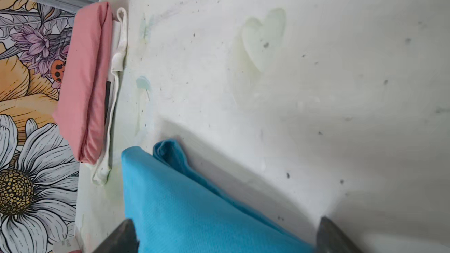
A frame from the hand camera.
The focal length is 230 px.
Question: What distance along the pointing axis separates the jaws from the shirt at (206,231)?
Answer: Roughly 1.7 cm ahead of the tips.

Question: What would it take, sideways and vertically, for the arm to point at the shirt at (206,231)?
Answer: Correction is 1.2 cm to the left and 2.6 cm down.

